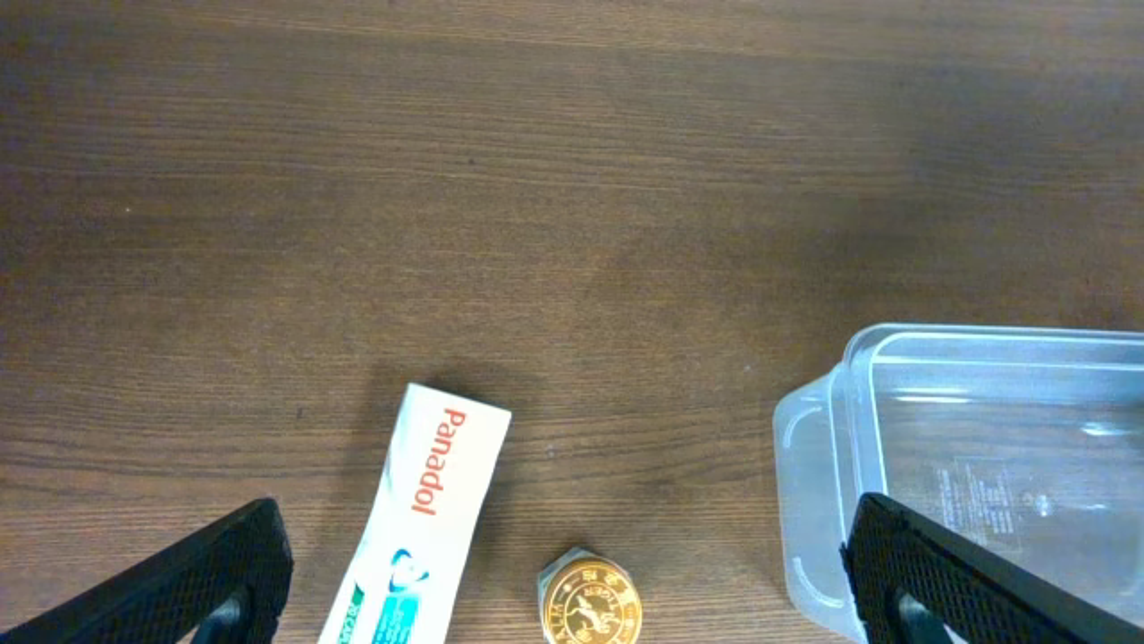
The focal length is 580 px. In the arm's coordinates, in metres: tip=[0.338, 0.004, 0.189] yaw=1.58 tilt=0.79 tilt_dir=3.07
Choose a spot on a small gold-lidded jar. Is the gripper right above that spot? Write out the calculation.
Small gold-lidded jar: pixel (585, 589)
Going straight down, the gripper lands at: (534, 524)
Error right in the picture ~ 0.020 m
Error up in the picture ~ -0.024 m
Picture right, in the arm's axes = (cos(yaw), sin(yaw)) = (cos(1.58), sin(1.58)) = (-0.009, 1.000)
Picture up, in the arm's axes = (-sin(yaw), cos(yaw)) = (-1.000, -0.009)
Move = error right * picture right + error up * picture up = 0.020 * (-0.009, 1.000) + (-0.024) * (-1.000, -0.009) = (0.024, 0.020) m
Target = tip + move = (0.338, 0.004) + (0.024, 0.020) = (0.362, 0.024) m
Distance to move = sqrt(0.024**2 + 0.020**2) = 0.031 m
Lined up (within 0.02 m)? 0.031 >= 0.02, so no
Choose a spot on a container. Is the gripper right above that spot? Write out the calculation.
Container: pixel (975, 421)
Going straight down, the gripper lands at: (534, 524)
Error right in the picture ~ 0.245 m
Error up in the picture ~ 0.057 m
Picture right, in the arm's axes = (cos(yaw), sin(yaw)) = (cos(1.58), sin(1.58)) = (-0.009, 1.000)
Picture up, in the arm's axes = (-sin(yaw), cos(yaw)) = (-1.000, -0.009)
Move = error right * picture right + error up * picture up = 0.245 * (-0.009, 1.000) + 0.057 * (-1.000, -0.009) = (-0.059, 0.244) m
Target = tip + move = (0.338, 0.004) + (-0.059, 0.244) = (0.279, 0.248) m
Distance to move = sqrt((-0.059)**2 + 0.244**2) = 0.251 m
Lined up (within 0.02 m)? 0.251 >= 0.02, so no
